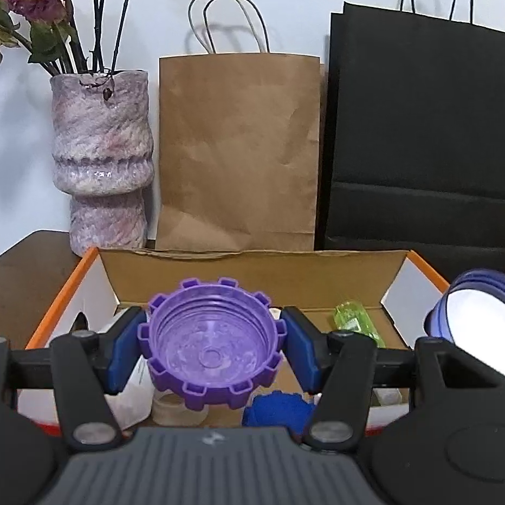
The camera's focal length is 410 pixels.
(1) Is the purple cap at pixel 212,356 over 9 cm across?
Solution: no
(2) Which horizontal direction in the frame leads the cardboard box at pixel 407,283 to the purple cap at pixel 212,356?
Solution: left
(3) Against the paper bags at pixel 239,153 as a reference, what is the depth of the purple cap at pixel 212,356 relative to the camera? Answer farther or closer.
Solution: closer
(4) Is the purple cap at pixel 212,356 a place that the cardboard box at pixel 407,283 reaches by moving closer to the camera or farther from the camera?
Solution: closer
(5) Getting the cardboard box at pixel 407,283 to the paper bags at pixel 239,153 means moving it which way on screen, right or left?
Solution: left
